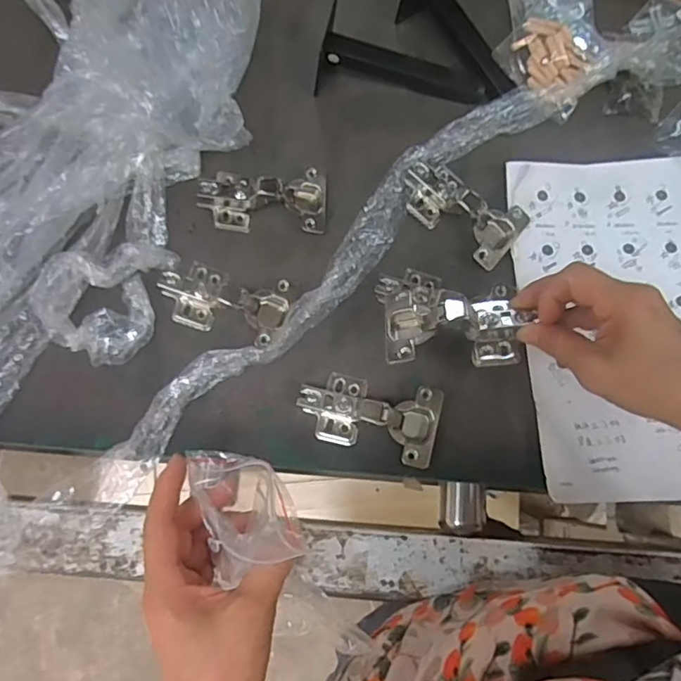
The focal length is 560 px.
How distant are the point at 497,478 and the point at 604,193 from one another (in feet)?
0.87

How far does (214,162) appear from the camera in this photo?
19.91 inches

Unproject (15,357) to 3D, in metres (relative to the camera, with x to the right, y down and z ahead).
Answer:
(-0.264, 0.013, 0.458)

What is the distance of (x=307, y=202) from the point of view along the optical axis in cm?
49.6

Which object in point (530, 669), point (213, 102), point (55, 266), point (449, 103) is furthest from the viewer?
point (449, 103)

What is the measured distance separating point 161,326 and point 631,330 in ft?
1.12

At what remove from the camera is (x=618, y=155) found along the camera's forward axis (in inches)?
20.09

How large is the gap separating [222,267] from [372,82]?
22.4 cm

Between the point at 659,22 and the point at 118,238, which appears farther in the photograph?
the point at 659,22

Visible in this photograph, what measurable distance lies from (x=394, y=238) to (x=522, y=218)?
0.11 m

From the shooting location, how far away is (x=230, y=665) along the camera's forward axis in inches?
11.26

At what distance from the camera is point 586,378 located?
35.3 centimetres

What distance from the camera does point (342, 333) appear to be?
46.6cm

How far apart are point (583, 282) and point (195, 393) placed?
0.928 ft

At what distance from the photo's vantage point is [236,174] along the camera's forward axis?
0.51m

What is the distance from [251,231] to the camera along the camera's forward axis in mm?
495

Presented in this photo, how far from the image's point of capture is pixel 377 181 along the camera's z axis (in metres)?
0.50

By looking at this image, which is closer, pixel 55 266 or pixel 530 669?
pixel 530 669

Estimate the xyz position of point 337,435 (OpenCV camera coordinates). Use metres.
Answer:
(-0.003, 0.075, 0.445)

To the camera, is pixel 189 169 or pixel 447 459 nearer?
pixel 447 459

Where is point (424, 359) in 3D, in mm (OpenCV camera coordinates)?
(68, 16, 458)

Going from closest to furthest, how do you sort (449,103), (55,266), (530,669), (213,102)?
(530,669) < (55,266) < (213,102) < (449,103)

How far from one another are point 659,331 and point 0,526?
46.8 cm
